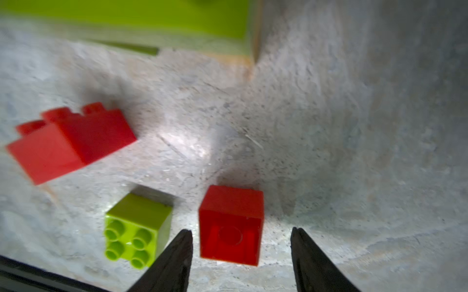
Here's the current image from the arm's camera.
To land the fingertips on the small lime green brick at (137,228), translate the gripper 0.06 m to the left, 0.01 m up and 0.00 m forward.
